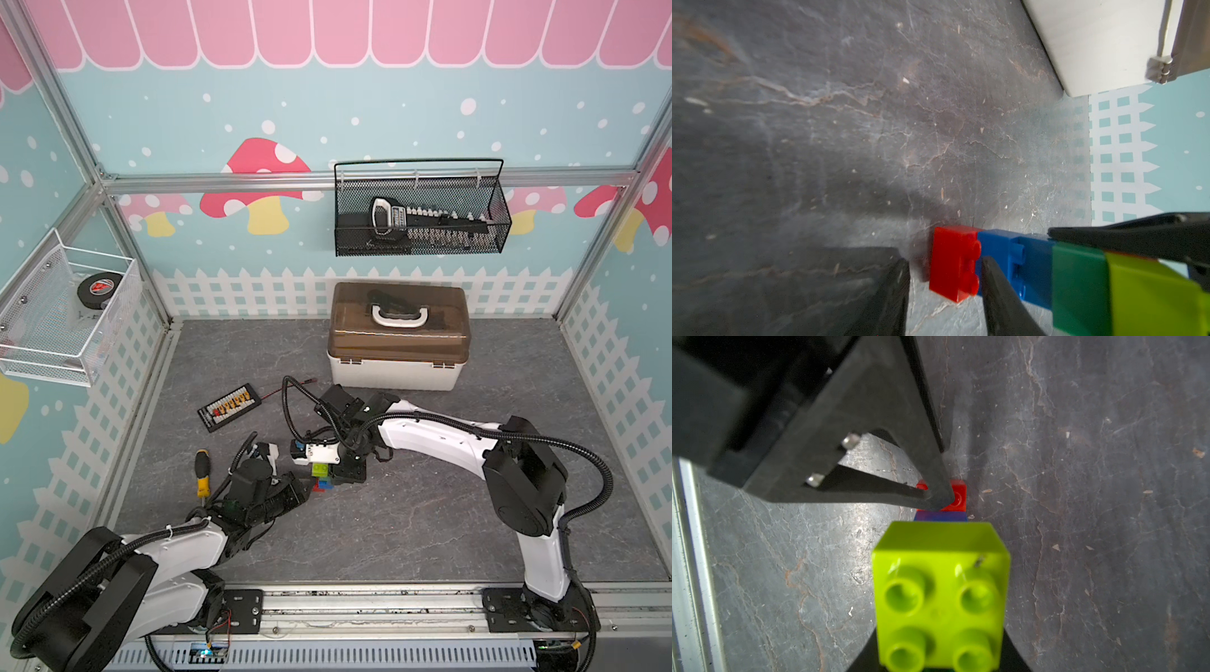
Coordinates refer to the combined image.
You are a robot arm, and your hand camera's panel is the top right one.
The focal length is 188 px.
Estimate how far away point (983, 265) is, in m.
0.088
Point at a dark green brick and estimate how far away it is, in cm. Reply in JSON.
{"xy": [1079, 287], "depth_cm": 8.1}
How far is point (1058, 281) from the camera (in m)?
0.085
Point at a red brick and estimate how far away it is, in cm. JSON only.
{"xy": [954, 261], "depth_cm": 9.9}
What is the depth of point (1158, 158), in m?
0.559
